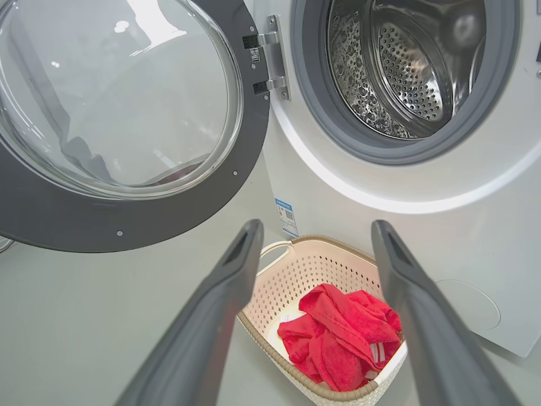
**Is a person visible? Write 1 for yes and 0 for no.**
0

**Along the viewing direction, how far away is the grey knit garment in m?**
I can't answer that: there isn't a grey knit garment in the photo.

**In this picture, how far from the camera is the basket in m?**
I'd say 0.606 meters.

